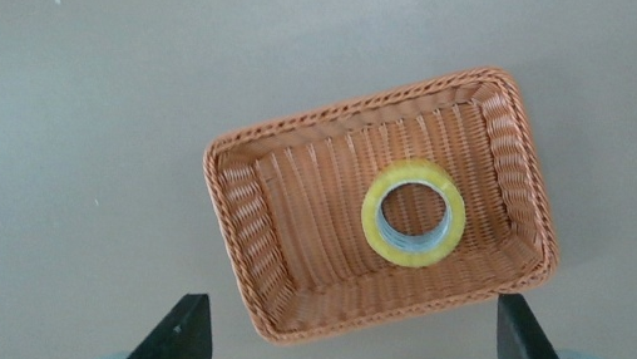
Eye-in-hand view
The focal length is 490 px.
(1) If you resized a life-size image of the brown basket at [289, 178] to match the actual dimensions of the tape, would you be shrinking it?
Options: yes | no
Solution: yes
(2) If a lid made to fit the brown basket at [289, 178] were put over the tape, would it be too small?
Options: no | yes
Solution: no
